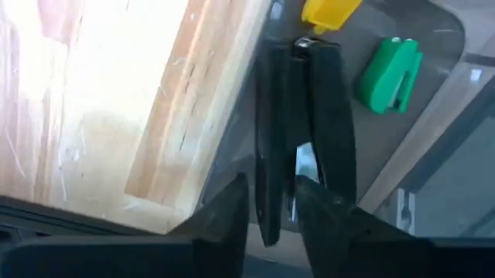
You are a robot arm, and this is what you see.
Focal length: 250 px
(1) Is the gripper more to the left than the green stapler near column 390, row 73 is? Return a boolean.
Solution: true
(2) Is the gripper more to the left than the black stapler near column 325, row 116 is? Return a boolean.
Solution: true
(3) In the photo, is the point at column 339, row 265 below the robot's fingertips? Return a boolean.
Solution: true
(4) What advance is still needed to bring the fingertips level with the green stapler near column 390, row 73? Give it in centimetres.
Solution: approx. 5.4 centimetres
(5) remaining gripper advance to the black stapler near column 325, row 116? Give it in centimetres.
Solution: approx. 0.5 centimetres
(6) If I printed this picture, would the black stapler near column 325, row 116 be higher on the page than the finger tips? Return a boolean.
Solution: true
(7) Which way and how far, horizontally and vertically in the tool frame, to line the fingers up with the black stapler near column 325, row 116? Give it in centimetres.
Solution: right: 2.1 centimetres; up: 3.0 centimetres
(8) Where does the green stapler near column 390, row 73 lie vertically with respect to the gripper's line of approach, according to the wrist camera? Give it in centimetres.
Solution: up: 4.3 centimetres
